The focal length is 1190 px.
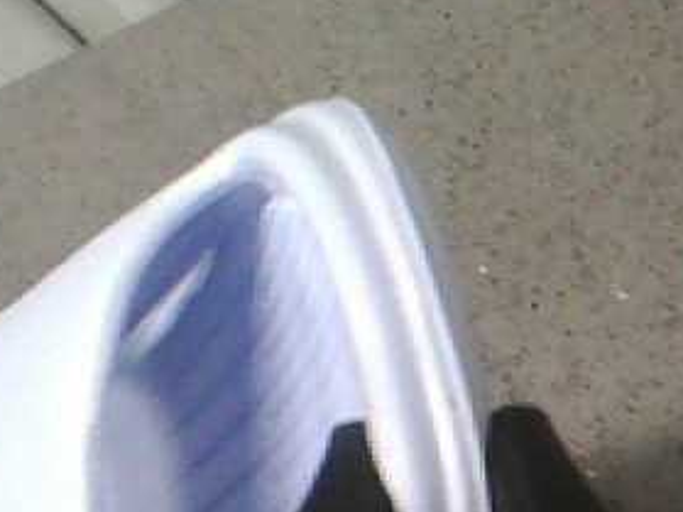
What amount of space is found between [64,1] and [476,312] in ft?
1.214

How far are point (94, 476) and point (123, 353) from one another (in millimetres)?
20

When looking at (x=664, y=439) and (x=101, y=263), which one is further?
(x=664, y=439)

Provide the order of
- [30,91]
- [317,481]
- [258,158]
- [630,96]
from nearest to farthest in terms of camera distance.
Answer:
[317,481], [258,158], [630,96], [30,91]

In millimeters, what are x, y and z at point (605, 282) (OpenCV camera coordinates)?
(91, 9, 409)

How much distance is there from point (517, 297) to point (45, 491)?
0.290 metres

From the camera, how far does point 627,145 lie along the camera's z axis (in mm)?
439

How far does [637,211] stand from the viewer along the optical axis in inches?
16.50

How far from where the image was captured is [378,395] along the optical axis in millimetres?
106

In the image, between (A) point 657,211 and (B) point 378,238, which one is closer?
(B) point 378,238

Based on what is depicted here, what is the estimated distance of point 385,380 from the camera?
0.106 meters

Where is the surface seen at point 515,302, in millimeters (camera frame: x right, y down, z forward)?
(62, 17, 427)

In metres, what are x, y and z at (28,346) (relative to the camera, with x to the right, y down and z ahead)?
(-0.044, 0.013, 0.175)

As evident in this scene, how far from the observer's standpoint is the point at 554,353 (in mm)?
405

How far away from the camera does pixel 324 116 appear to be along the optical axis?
0.425 feet

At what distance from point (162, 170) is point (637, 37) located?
9.65 inches

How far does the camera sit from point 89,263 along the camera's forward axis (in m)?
0.176

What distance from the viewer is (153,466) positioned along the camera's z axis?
16.8 centimetres

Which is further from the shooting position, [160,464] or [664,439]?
[664,439]

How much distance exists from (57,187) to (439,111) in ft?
0.752

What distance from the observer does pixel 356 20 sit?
58.0 cm

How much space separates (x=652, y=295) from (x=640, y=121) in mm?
80

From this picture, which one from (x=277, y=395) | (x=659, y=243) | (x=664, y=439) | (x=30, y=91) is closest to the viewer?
(x=277, y=395)
